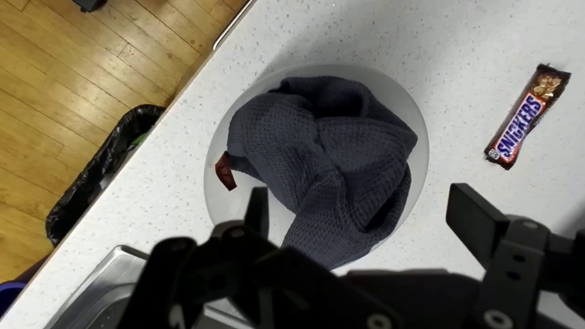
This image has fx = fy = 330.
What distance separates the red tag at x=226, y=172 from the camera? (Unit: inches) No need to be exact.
12
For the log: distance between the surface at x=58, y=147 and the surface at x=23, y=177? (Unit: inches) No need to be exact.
6
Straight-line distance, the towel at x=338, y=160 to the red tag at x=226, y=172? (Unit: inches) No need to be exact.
4
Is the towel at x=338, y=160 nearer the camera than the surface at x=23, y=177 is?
yes
